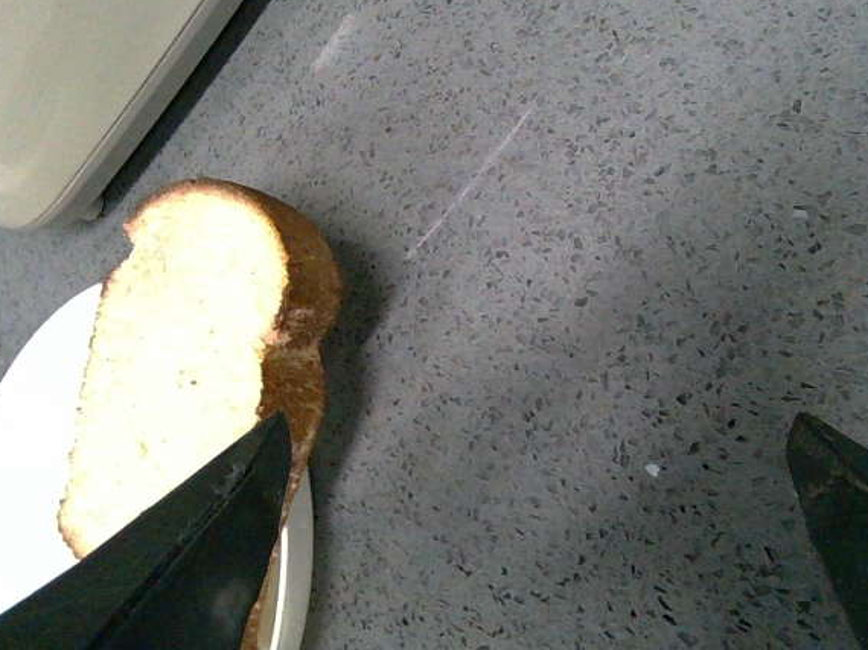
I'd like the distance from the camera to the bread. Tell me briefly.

16.5 centimeters.

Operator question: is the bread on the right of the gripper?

no

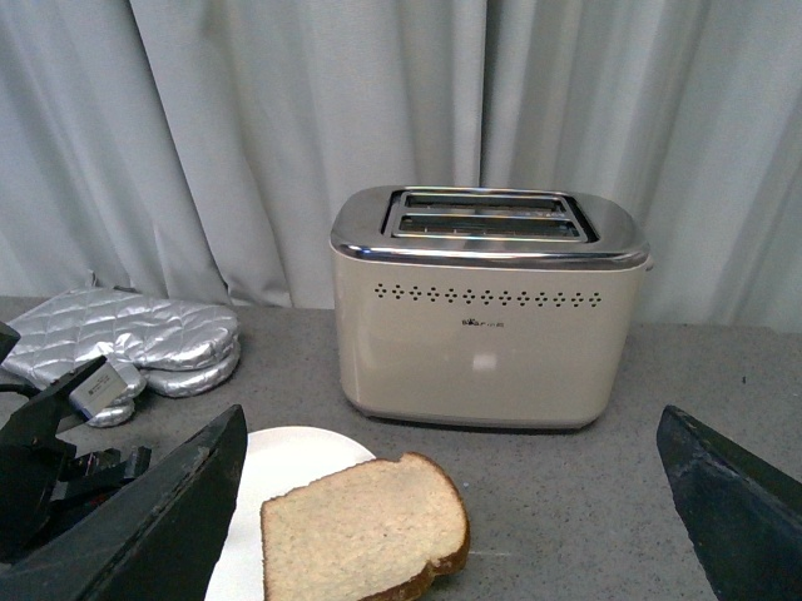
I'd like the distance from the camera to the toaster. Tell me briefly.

37.9 centimeters.

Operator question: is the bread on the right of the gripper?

no

